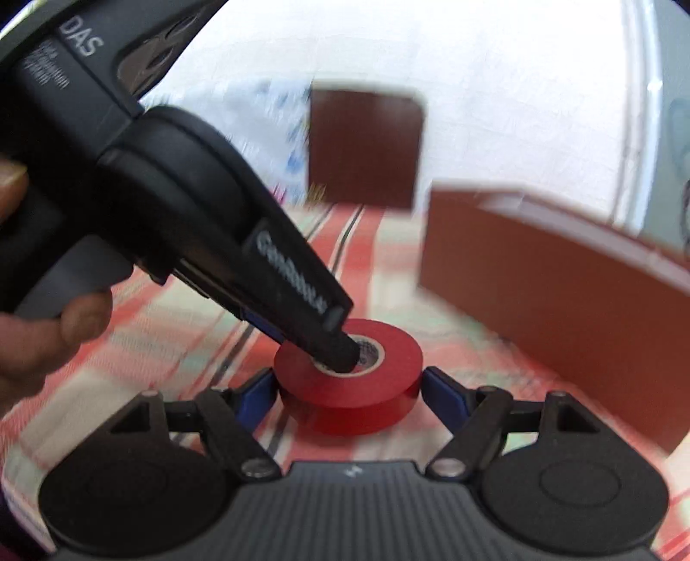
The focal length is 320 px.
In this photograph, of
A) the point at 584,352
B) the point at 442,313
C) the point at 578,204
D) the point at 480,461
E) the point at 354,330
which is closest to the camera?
the point at 480,461

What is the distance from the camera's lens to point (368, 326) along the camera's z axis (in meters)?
0.143

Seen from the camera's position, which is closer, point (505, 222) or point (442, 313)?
point (505, 222)

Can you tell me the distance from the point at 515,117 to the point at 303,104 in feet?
1.288

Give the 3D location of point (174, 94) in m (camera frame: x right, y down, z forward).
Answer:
(-0.363, -0.412, 0.479)

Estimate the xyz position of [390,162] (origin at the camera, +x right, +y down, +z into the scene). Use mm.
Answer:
(65, -238, 525)

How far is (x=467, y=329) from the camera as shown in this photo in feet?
0.788

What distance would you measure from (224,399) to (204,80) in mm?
658

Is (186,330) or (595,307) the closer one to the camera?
(595,307)

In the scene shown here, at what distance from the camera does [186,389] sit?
0.162 metres

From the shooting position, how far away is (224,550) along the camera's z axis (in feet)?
0.110

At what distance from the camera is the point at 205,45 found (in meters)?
0.446

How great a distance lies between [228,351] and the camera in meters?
0.199

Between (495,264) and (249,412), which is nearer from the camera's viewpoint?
(249,412)

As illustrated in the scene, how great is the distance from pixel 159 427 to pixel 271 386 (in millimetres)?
58

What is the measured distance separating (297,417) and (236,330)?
0.406 ft

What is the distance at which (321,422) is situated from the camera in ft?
0.360

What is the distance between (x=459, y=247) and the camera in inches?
9.88

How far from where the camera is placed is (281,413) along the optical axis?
15.7 centimetres

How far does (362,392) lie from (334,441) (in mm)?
49

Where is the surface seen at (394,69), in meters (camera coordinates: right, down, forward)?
(0.073, -0.409, 0.465)

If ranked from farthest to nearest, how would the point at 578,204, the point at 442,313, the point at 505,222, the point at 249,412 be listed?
the point at 578,204 → the point at 442,313 → the point at 505,222 → the point at 249,412

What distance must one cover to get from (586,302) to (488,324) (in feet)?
0.295
